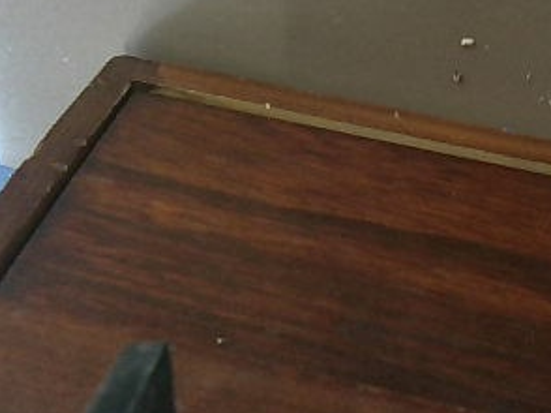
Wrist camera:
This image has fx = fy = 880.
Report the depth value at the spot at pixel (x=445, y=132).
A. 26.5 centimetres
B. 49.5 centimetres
A
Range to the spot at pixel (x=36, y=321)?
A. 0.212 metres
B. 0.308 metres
A
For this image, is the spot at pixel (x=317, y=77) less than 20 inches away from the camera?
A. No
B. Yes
B
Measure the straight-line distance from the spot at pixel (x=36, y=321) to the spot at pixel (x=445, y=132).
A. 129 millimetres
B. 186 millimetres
A
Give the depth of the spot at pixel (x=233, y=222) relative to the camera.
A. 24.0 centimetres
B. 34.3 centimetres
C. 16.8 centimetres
A
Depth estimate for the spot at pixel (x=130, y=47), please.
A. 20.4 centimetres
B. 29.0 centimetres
B
